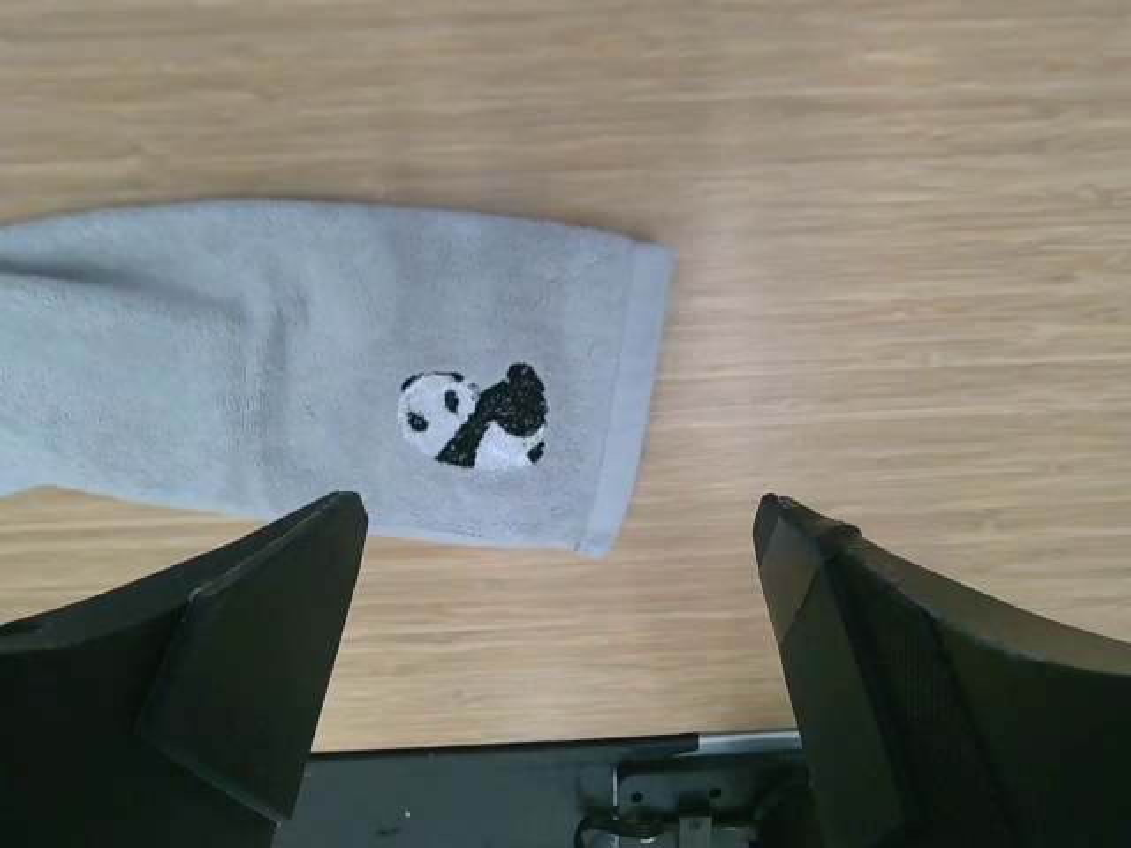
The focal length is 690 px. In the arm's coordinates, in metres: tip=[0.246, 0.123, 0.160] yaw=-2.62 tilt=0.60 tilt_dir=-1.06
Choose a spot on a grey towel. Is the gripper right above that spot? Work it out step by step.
Grey towel: at (241, 357)
Spot straight below the gripper: (559, 373)
Gap right in the picture ~ -0.131 m
Gap up in the picture ~ 0.006 m
Picture right, in the arm's axes = (cos(yaw), sin(yaw)) = (cos(-2.62), sin(-2.62)) = (-0.867, -0.498)
Picture up, in the arm's axes = (-sin(yaw), cos(yaw)) = (0.498, -0.867)
Move = gap right * picture right + gap up * picture up = -0.131 * (-0.867, -0.498) + 0.006 * (0.498, -0.867) = (0.117, 0.060) m
Target = tip + move = (0.246, 0.123) + (0.117, 0.060) = (0.363, 0.183) m
Length of the move = sqrt(0.117**2 + 0.060**2) = 0.131 m
Lined up (within 0.02 m)? 0.131 >= 0.02, so no
